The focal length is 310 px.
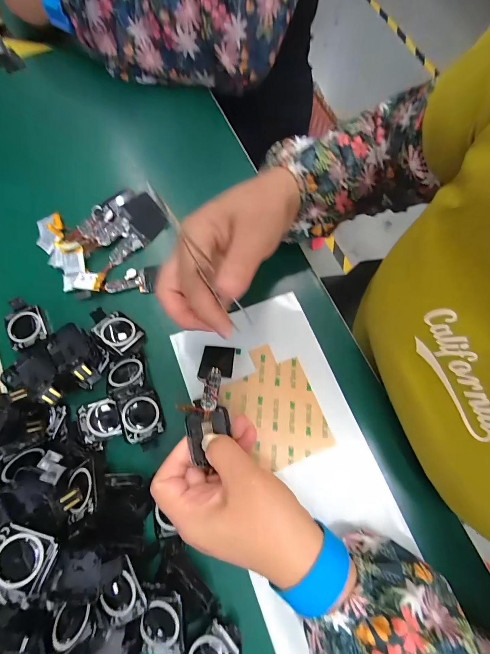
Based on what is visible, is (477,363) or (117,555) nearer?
(477,363)

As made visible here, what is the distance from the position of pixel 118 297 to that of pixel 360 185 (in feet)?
0.834

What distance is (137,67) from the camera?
1.212ft

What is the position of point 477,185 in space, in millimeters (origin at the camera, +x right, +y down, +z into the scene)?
(136, -83, 180)

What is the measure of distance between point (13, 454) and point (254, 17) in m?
0.458

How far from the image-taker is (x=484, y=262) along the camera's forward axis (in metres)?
0.181

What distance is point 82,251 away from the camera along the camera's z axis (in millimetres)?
297

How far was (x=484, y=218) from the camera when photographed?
0.579 ft

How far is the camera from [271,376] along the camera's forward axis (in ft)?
0.902

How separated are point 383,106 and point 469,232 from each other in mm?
176

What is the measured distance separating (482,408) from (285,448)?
5.55 inches

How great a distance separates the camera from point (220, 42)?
1.077 feet

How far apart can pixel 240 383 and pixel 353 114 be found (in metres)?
2.802

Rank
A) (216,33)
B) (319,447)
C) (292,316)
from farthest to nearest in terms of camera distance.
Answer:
(216,33)
(292,316)
(319,447)

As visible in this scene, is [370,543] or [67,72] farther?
[67,72]

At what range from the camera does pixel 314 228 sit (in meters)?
0.280

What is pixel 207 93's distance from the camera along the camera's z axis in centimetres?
38.9

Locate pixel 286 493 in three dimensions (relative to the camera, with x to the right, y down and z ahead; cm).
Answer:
(2.7, 10.7, 19.7)

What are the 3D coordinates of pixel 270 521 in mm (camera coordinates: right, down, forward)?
(15, 117, 184)

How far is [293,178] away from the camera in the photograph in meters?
0.238

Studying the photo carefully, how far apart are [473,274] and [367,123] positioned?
199 millimetres

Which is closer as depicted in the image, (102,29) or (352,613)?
(352,613)

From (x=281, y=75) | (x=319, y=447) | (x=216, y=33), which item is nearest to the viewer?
(x=319, y=447)
